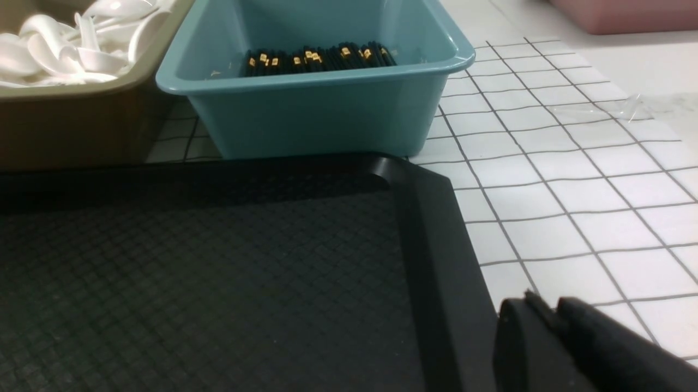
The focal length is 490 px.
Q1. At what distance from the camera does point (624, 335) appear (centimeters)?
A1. 9 cm

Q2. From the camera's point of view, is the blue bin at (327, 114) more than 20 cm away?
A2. yep

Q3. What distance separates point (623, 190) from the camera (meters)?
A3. 0.39 m

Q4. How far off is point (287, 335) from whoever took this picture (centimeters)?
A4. 29 cm

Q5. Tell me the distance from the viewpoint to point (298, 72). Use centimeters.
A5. 54 cm

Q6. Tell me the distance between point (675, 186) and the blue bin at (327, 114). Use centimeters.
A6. 28 cm

